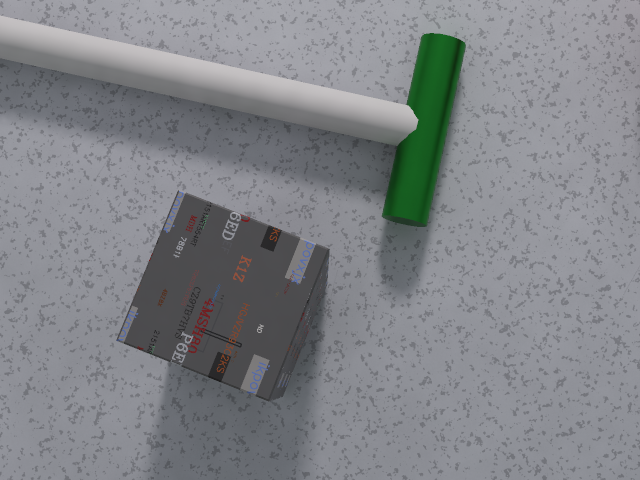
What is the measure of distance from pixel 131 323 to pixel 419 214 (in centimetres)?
23.3

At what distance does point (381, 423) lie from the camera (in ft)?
2.39

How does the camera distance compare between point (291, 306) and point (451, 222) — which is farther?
point (451, 222)

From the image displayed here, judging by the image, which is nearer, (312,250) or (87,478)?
(312,250)

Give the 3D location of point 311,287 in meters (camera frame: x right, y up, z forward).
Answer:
(-0.004, -0.020, 0.539)

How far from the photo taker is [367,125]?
2.377 ft

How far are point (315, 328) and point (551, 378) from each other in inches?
5.54

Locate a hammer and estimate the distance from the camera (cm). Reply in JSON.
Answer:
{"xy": [277, 97], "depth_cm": 72.5}

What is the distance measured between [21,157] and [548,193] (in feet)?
1.03

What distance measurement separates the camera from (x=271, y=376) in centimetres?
53.5

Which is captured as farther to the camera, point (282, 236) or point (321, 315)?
point (321, 315)

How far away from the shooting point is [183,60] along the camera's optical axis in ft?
2.39

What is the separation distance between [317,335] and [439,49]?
0.593ft

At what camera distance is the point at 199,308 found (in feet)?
1.76

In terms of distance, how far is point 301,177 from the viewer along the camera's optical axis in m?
0.74

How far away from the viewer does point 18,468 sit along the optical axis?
0.73 meters

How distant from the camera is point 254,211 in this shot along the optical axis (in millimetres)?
743

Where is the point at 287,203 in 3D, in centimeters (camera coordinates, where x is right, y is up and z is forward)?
(-1.9, 2.2, 74.3)
